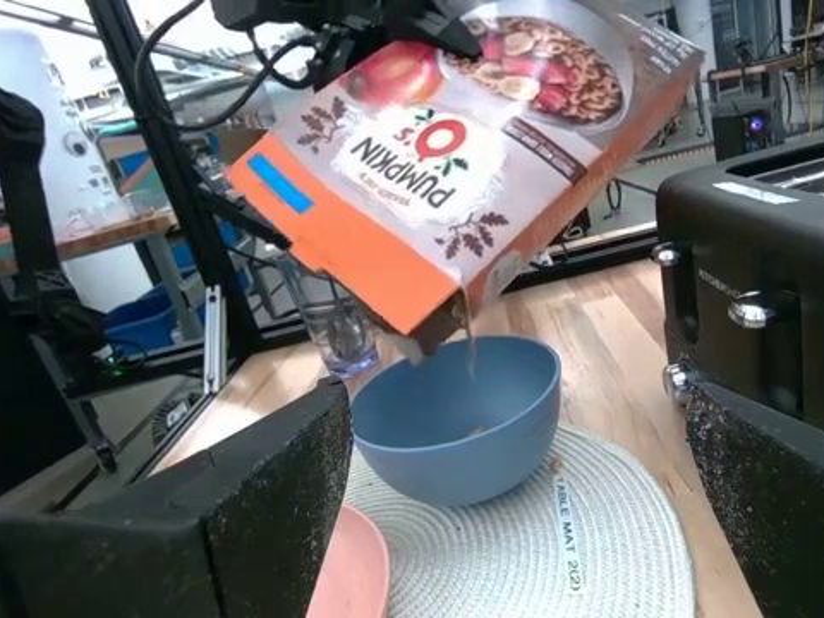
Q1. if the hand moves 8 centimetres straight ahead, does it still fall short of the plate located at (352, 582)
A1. yes

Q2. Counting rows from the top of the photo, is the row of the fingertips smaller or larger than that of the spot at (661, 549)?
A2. The row number is smaller for the fingertips.

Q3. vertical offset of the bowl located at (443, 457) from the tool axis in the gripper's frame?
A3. Move the gripper 13.0 centimetres down.

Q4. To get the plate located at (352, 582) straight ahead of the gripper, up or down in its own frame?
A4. It's down in the gripper's frame.

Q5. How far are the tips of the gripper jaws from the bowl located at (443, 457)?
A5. The gap is 21.2 centimetres.

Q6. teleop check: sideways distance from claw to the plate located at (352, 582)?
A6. That's 7.7 centimetres to the left.

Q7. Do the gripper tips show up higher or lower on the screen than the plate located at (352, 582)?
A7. In the photo, the gripper tips appear higher than the plate located at (352, 582).

